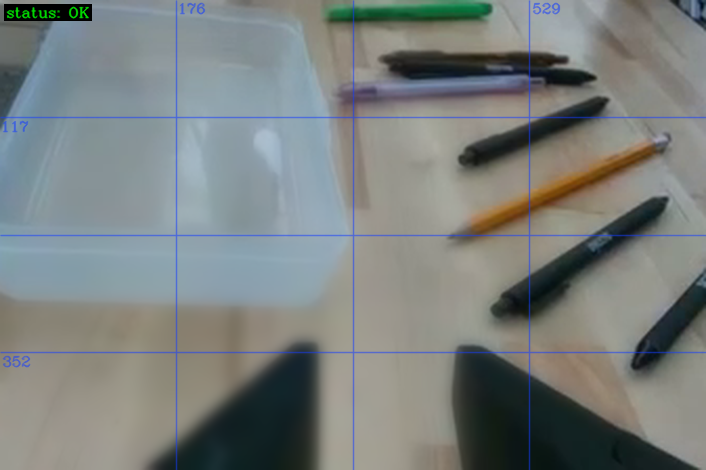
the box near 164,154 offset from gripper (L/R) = 9.3 cm left
